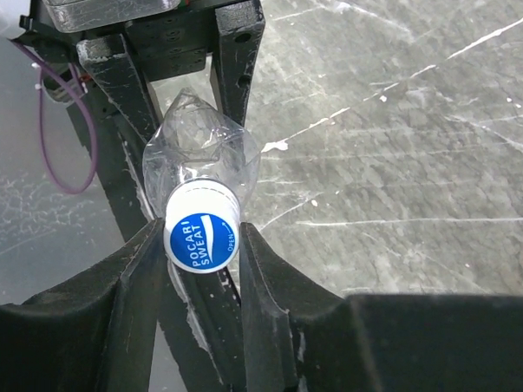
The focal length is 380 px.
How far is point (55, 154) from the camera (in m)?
0.564
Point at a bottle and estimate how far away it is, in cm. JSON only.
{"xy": [202, 153], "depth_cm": 19.2}
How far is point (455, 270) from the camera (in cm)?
40.4
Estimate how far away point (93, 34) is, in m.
0.162
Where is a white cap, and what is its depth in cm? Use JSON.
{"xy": [202, 209], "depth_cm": 13.8}
